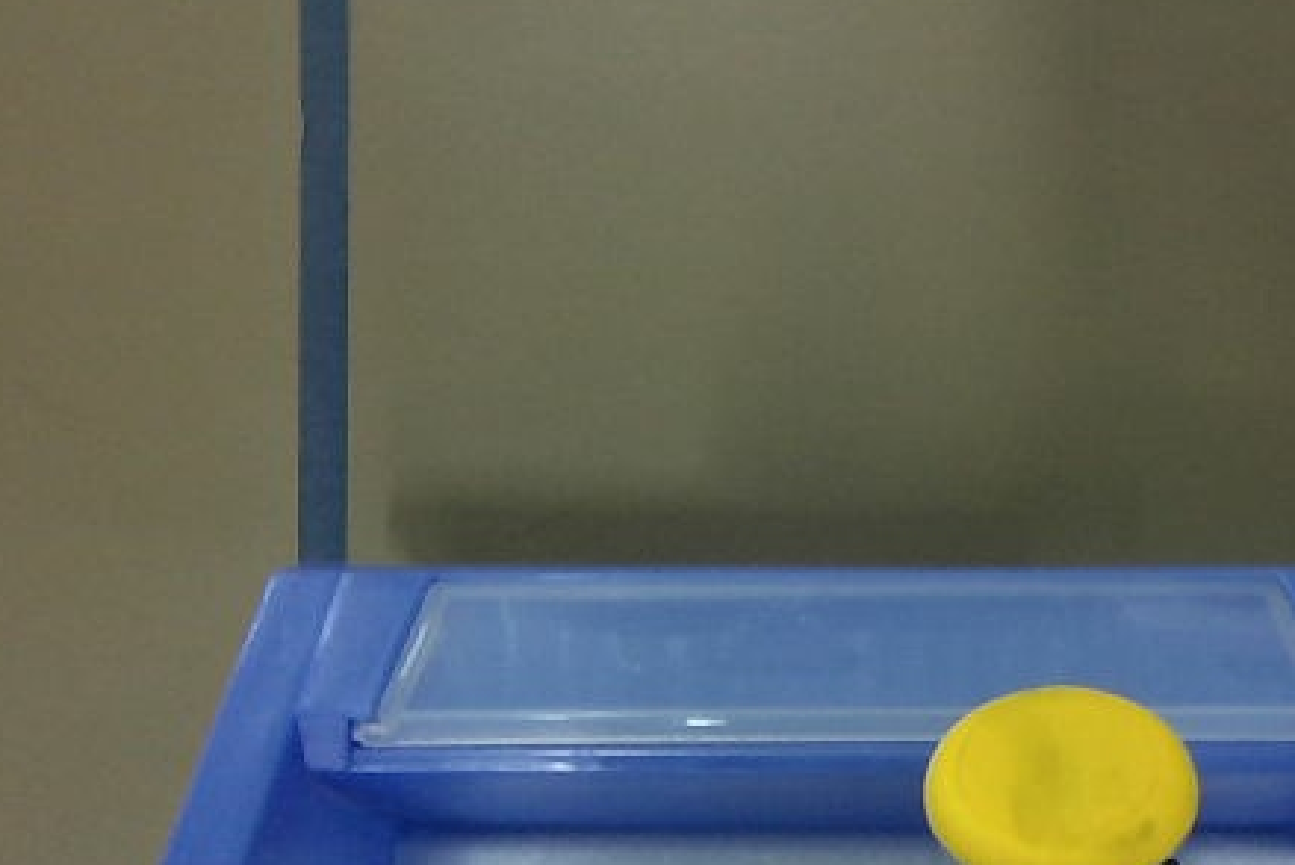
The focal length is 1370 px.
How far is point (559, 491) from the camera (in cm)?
28.2
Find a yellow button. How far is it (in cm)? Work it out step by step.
Position in the image: (1060, 786)
Opposite edges: (927, 791), (1196, 791)
Apparent size = 1196 - 927 = 269 px
Actual size ≈ 3.8 cm
Distance = focal length * actual size / apparent size = 1370 * 3.8 / 269 = 19.4 cm
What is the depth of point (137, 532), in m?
0.281
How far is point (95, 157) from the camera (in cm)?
28.0
